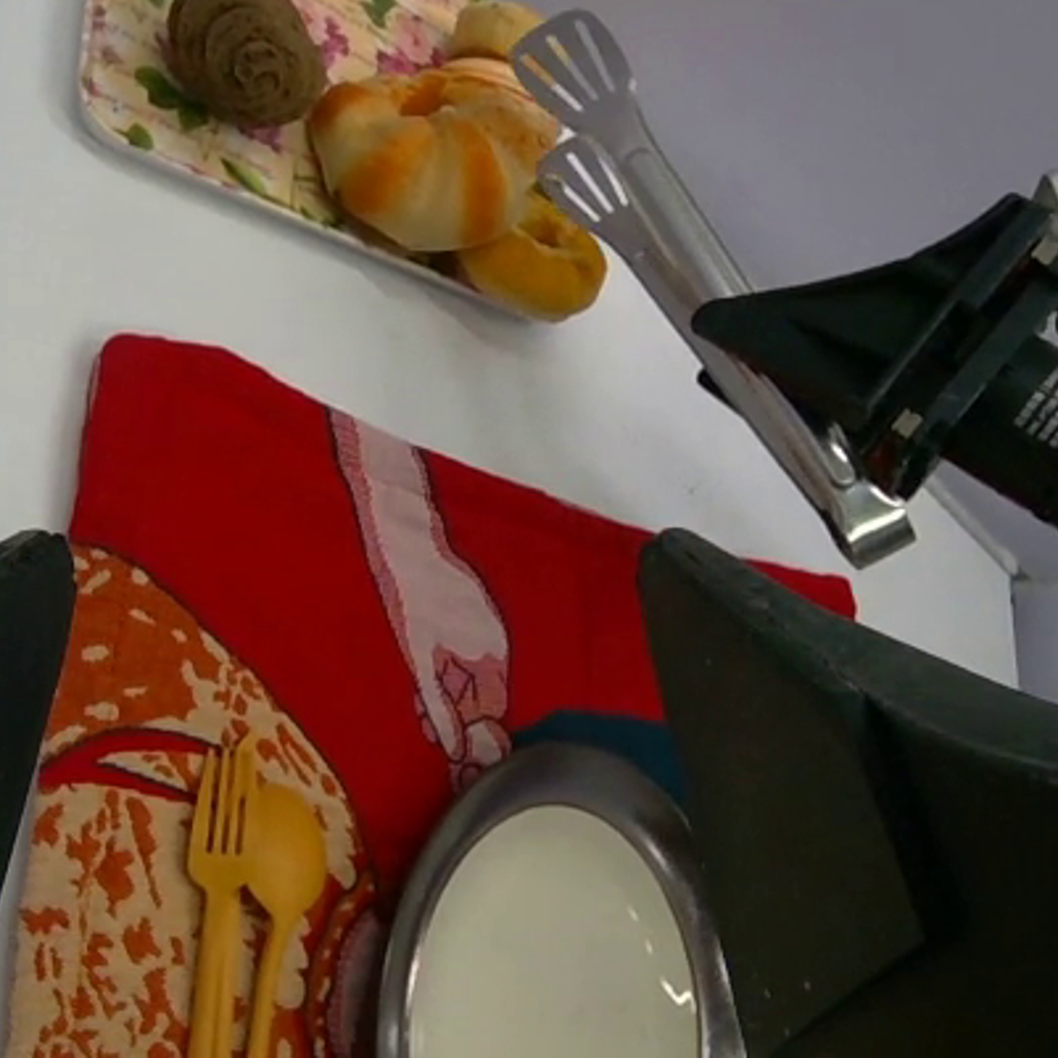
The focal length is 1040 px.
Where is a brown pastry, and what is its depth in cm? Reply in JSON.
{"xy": [244, 54], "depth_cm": 41.2}
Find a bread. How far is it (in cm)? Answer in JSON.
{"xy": [431, 154], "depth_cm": 45.9}
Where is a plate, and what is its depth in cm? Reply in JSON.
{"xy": [555, 932], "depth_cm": 43.2}
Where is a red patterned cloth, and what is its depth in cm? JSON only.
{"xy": [320, 584], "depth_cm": 41.6}
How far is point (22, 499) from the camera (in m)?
0.354
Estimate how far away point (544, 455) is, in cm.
54.7
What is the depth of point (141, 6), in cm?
45.5
